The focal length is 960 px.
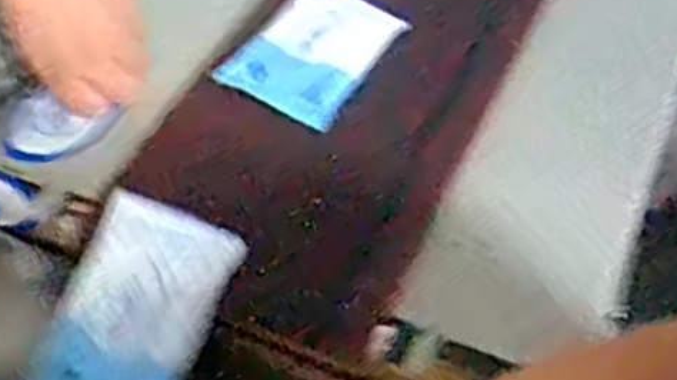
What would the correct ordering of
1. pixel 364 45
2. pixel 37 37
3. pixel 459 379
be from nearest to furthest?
1. pixel 459 379
2. pixel 37 37
3. pixel 364 45

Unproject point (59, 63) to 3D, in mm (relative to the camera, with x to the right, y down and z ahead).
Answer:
(-195, -88, 676)

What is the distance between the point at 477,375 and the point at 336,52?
0.28 m

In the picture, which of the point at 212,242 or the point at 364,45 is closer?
the point at 212,242

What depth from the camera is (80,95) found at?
0.69 metres

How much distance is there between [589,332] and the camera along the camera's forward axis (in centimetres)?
61.8

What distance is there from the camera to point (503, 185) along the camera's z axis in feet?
2.01

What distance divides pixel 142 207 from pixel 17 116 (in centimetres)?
15.7

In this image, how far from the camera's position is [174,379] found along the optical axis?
581 mm

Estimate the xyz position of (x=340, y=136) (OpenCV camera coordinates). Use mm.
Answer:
(2, -39, 704)

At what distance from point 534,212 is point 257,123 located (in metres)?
0.22

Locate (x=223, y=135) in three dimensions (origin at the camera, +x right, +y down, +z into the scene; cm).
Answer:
(-8.5, -4.1, 71.4)

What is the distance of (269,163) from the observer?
2.328 feet

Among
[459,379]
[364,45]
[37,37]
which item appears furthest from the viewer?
[364,45]

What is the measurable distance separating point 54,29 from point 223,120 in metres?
0.13

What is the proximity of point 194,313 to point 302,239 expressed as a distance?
5.64 inches

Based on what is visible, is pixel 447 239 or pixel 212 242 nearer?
pixel 212 242

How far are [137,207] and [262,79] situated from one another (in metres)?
0.16

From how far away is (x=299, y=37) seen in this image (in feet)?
2.44

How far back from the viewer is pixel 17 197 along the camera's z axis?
699 millimetres

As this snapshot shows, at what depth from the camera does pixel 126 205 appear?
609mm

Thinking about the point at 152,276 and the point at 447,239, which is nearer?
the point at 152,276

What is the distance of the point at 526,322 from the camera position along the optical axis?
651mm
